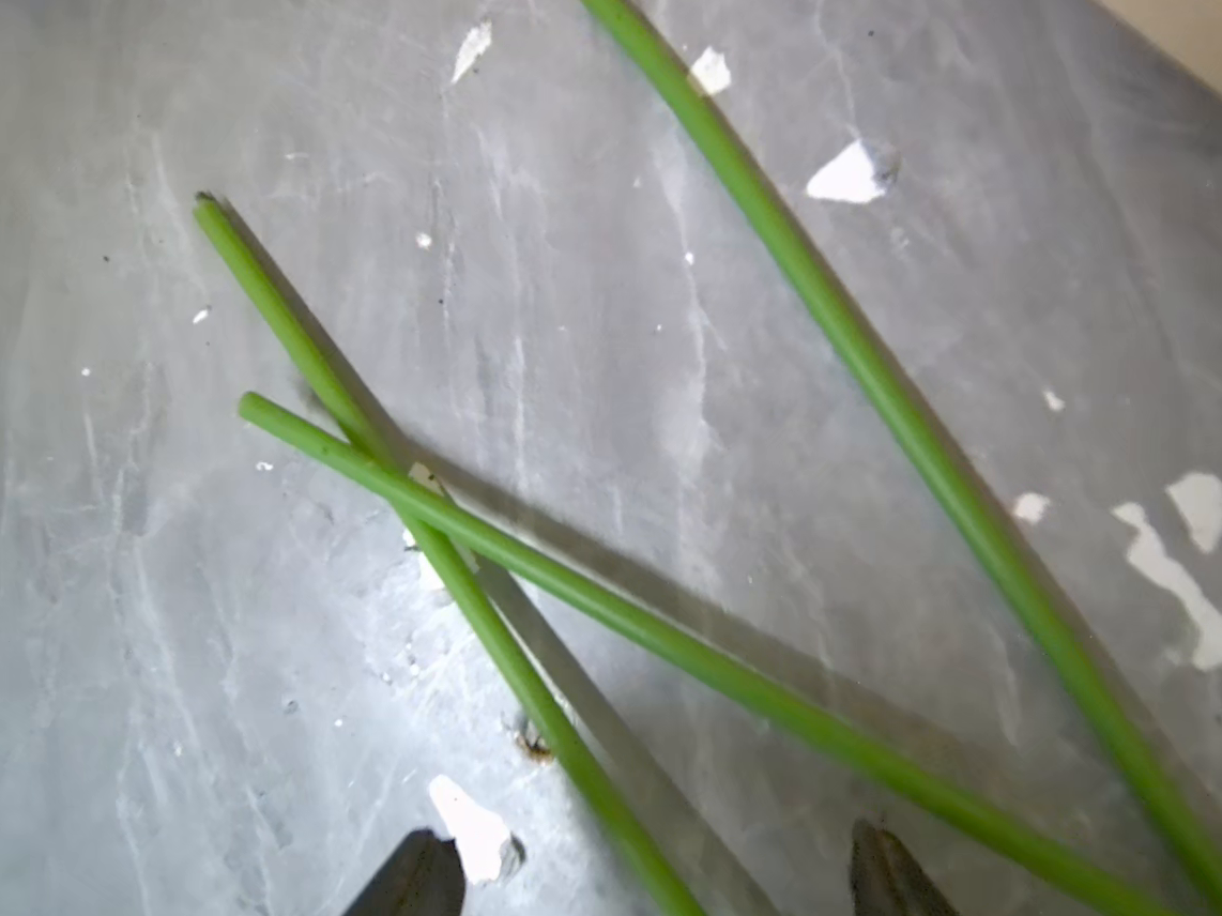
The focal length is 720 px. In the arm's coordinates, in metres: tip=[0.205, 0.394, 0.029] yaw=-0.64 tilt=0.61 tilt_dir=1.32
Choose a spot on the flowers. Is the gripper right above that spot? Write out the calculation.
Flowers: pixel (696, 655)
Spot straight below the gripper: (672, 812)
Gap right in the picture ≈ 0.005 m
Gap up in the picture ≈ 0.024 m
Picture right, in the arm's axes = (cos(yaw), sin(yaw)) = (cos(-0.64), sin(-0.64)) = (0.802, -0.597)
Picture up, in the arm's axes = (-sin(yaw), cos(yaw)) = (0.597, 0.802)
Move = gap right × picture right + gap up × picture up = 0.005 × (0.802, -0.597) + 0.024 × (0.597, 0.802) = (0.018, 0.016) m
New position = tip + move = (0.205, 0.394) + (0.018, 0.016) = (0.223, 0.410) m
Distance to move = √(0.018² + 0.016²) = 0.024 m
Lined up (within 0.02 m)? 0.024 ≥ 0.02, so no
